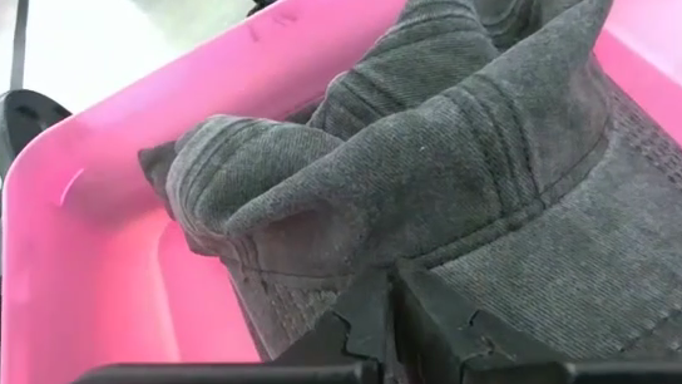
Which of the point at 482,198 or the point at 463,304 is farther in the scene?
the point at 482,198

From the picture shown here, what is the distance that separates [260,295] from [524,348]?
0.09 metres

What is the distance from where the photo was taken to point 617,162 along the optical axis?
0.417 feet

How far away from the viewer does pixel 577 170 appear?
122 millimetres

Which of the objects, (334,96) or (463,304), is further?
(334,96)

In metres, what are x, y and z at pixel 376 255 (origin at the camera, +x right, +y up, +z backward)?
(0.010, -0.018, -0.113)

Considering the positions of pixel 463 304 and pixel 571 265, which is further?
pixel 571 265

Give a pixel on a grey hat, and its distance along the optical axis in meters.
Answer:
[470, 158], 0.109 meters

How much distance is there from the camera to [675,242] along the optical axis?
0.371ft

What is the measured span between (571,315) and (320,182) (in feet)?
0.25

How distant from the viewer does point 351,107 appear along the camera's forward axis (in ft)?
0.44

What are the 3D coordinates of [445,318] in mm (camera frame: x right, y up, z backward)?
(19, -22, -71)

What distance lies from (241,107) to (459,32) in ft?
0.33

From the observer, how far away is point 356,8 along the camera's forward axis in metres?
0.17

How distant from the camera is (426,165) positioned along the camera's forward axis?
0.11 metres

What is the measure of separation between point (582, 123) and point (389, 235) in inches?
2.73

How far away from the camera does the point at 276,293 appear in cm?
12.6

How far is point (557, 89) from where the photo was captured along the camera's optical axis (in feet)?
0.38
